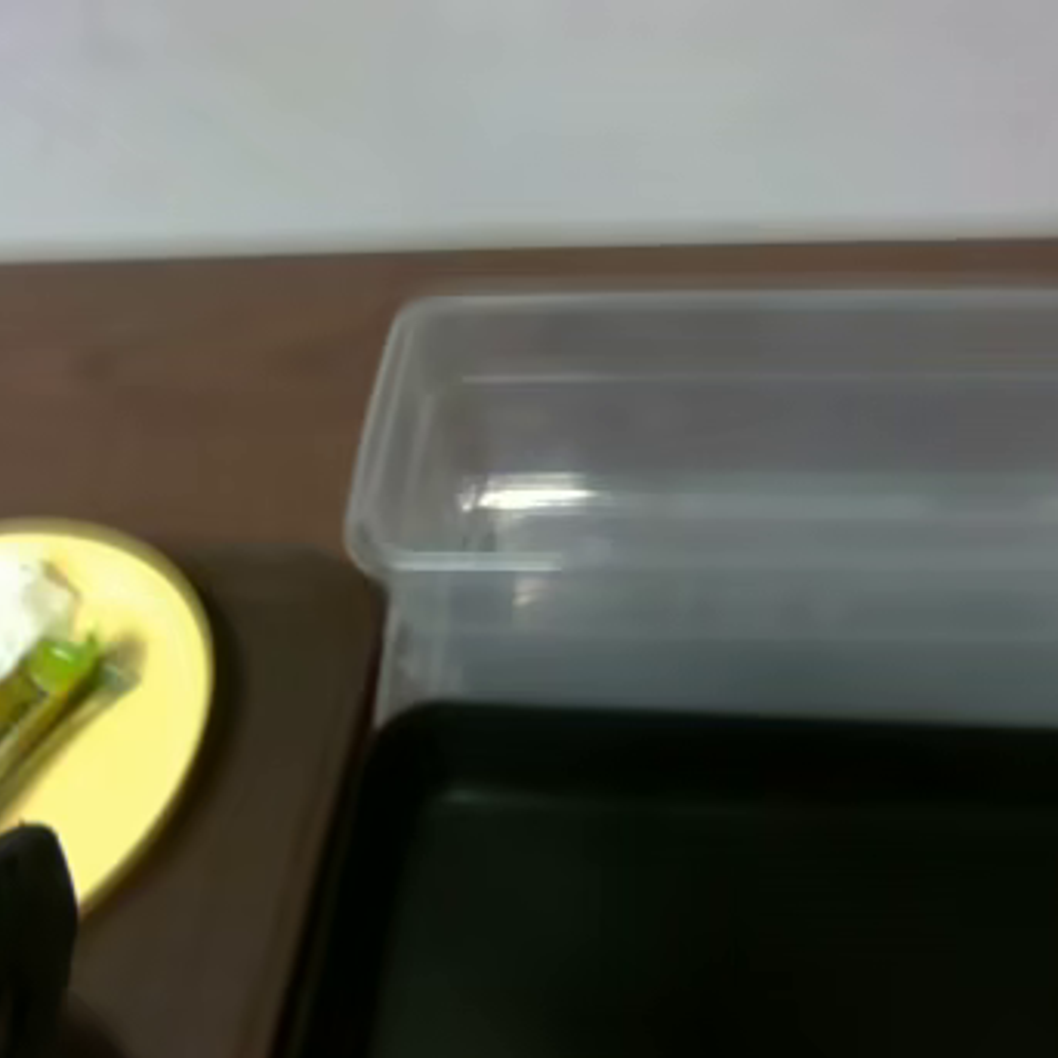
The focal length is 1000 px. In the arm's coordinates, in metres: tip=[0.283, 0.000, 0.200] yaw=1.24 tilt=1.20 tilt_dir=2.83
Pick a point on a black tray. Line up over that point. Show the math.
Black tray: at (673, 911)
Going straight down, the gripper lands: below the picture
Error right in the picture ≈ 0.025 m
Error up in the picture ≈ 0.093 m
Picture right, in the arm's axes = (cos(yaw), sin(yaw)) = (cos(1.24), sin(1.24)) = (0.325, 0.946)
Picture up, in the arm's axes = (-sin(yaw), cos(yaw)) = (-0.946, 0.325)
Move = error right × picture right + error up × picture up = 0.025 × (0.325, 0.946) + 0.093 × (-0.946, 0.325) = (-0.080, 0.054) m
Target = tip + move = (0.283, 0.000) + (-0.080, 0.054) = (0.203, 0.054) m
Length of the move = √((-0.080)² + 0.054²) = 0.097 m
Lined up before moving (within 0.02 m)? 0.097 ≥ 0.02, so no
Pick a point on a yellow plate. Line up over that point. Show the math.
Yellow plate: at (100, 797)
Going straight down, the gripper lands: below the picture
Error right in the picture ≈ -0.162 m
Error up in the picture ≈ 0.130 m
Picture right, in the arm's axes = (cos(yaw), sin(yaw)) = (cos(1.24), sin(1.24)) = (0.325, 0.946)
Picture up, in the arm's axes = (-sin(yaw), cos(yaw)) = (-0.946, 0.325)
Move = error right × picture right + error up × picture up = -0.162 × (0.325, 0.946) + 0.130 × (-0.946, 0.325) = (-0.176, -0.111) m
Target = tip + move = (0.283, 0.000) + (-0.176, -0.111) = (0.107, -0.111) m
Length of the move = √((-0.176)² + (-0.111)²) = 0.208 m
Lined up before moving (within 0.02 m)? 0.208 ≥ 0.02, so no
